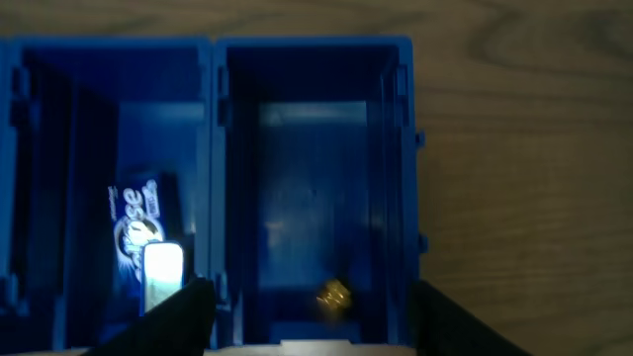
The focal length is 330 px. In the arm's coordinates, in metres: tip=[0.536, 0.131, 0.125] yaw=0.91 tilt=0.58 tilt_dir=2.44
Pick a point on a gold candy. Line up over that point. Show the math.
Gold candy: pixel (332, 295)
Going straight down, the gripper lands at: (310, 238)
Offset right in the image: about 0.016 m
Offset up in the image: about -0.036 m
Image right, in the arm's axes = (cos(yaw), sin(yaw)) = (cos(0.91), sin(0.91)) = (0.614, 0.790)
Image up, in the arm's axes = (-sin(yaw), cos(yaw)) = (-0.790, 0.614)
Move = offset right * image right + offset up * image up = 0.016 * (0.614, 0.790) + (-0.036) * (-0.790, 0.614) = (0.038, -0.009) m
New position = tip + move = (0.536, 0.131) + (0.038, -0.009) = (0.574, 0.122) m
Length of the move = sqrt(0.038^2 + (-0.009)^2) = 0.039 m
Already lined up (within 0.02 m)? 0.039 >= 0.02, so no
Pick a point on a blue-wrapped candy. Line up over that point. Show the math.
Blue-wrapped candy: pixel (138, 232)
Going straight down, the gripper lands at: (310, 238)
Offset right in the image: about -0.109 m
Offset up in the image: about 0.003 m
Image right, in the arm's axes = (cos(yaw), sin(yaw)) = (cos(0.91), sin(0.91)) = (0.614, 0.790)
Image up, in the arm's axes = (-sin(yaw), cos(yaw)) = (-0.790, 0.614)
Move = offset right * image right + offset up * image up = -0.109 * (0.614, 0.790) + 0.003 * (-0.790, 0.614) = (-0.069, -0.084) m
New position = tip + move = (0.536, 0.131) + (-0.069, -0.084) = (0.467, 0.047) m
Length of the move = sqrt((-0.069)^2 + (-0.084)^2) = 0.109 m
Already lined up (within 0.02 m)? 0.109 >= 0.02, so no
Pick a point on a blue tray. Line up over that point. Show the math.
Blue tray: pixel (214, 148)
Going straight down, the gripper lands at: (310, 238)
Offset right in the image: about -0.049 m
Offset up in the image: about 0.049 m
Image right, in the arm's axes = (cos(yaw), sin(yaw)) = (cos(0.91), sin(0.91)) = (0.614, 0.790)
Image up, in the arm's axes = (-sin(yaw), cos(yaw)) = (-0.790, 0.614)
Move = offset right * image right + offset up * image up = -0.049 * (0.614, 0.790) + 0.049 * (-0.790, 0.614) = (-0.069, -0.009) m
New position = tip + move = (0.536, 0.131) + (-0.069, -0.009) = (0.467, 0.122) m
Length of the move = sqrt((-0.069)^2 + (-0.009)^2) = 0.070 m
Already lined up (within 0.02 m)? 0.070 >= 0.02, so no
